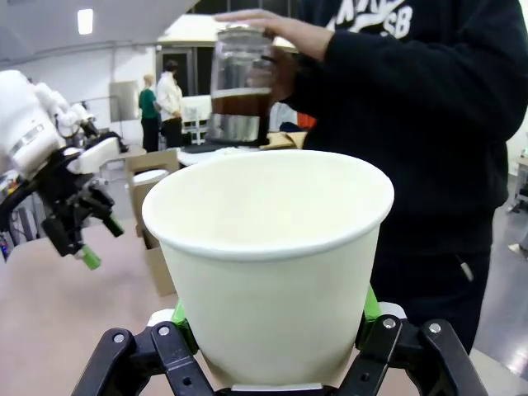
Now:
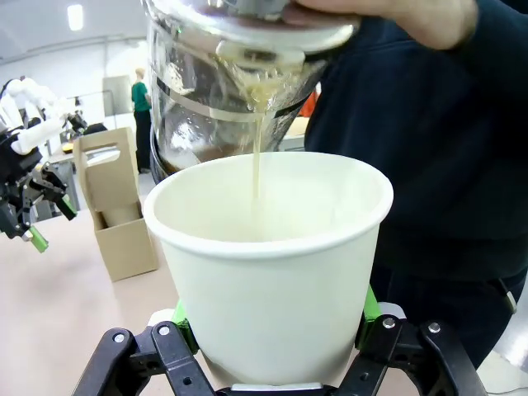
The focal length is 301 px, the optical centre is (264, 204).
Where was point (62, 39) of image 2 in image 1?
[70, 42]
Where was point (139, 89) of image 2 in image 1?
[147, 96]
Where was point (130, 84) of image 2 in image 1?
[138, 91]
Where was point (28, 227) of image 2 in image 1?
[80, 245]
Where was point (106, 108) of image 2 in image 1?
[113, 113]
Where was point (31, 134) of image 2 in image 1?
[93, 156]
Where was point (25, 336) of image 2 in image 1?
[77, 351]
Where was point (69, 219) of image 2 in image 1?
[116, 235]
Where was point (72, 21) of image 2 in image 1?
[81, 24]
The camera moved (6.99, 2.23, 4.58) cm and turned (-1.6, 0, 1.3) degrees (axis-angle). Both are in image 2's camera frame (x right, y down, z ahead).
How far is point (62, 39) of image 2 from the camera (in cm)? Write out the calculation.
Match in image 1: (70, 42)
Lens distortion: too large to triangulate
Depth: about 391.6 cm
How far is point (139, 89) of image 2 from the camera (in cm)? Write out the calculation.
Match in image 1: (147, 96)
Lens distortion: too large to triangulate
Depth: about 404.0 cm
